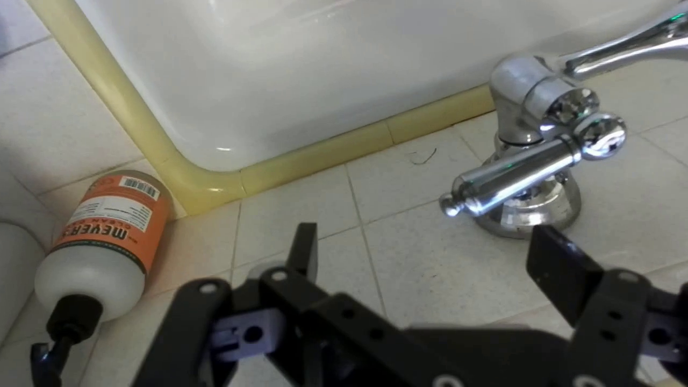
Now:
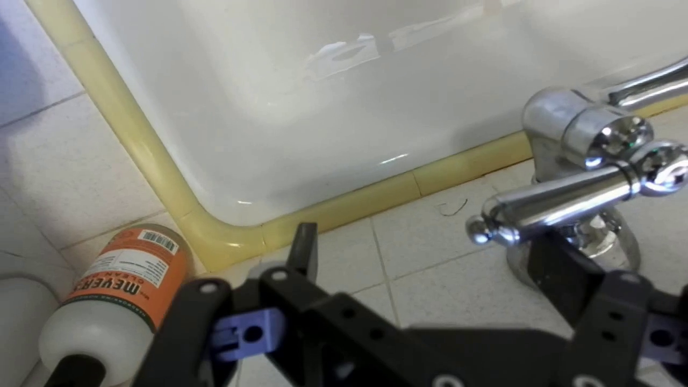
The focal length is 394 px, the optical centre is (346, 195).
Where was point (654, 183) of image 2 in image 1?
[593, 149]
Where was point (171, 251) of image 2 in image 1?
[153, 197]
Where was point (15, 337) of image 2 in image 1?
[4, 279]
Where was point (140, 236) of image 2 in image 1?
[121, 183]
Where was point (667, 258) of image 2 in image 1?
[603, 206]
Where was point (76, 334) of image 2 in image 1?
[72, 277]
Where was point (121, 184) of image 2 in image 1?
[96, 130]
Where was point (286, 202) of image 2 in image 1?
[263, 148]
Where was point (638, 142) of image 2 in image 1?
[586, 112]
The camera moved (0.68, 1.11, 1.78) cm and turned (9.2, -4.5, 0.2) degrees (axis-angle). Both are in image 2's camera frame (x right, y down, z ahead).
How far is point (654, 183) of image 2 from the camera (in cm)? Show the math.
Same point in image 1: (593, 149)
Lens distortion: small
Without the rotation = (593, 149) rotated by (-9.2, 4.5, -0.2) degrees = (637, 211)
Disparity in y = 211 - 183 = 28 px
Pixels from centre = 211 - 195 = 16 px
Depth = (focal length * move down - pixels from centre * move ahead) / disparity = (394 * 1.11 - 16 * 1.78) / 28 = (437.34 - 28.48) / 28 = 408.86 / 28 = 14.6 cm
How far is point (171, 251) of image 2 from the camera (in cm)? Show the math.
Same point in image 1: (153, 197)
Lens distortion: small
Without the rotation = (153, 197) rotated by (-9.2, 4.5, -0.2) degrees = (188, 260)
Disparity in x = 188 - 171 = 17 px
Pixels from centre = 188 - 346 = -158 px
Depth = (focal length * move right - pixels from centre * move ahead) / disparity = (394 * 0.68 - (-158) * 1.78) / 17 = (267.92 - (-281.24)) / 17 = 549.16 / 17 = 32.3 cm
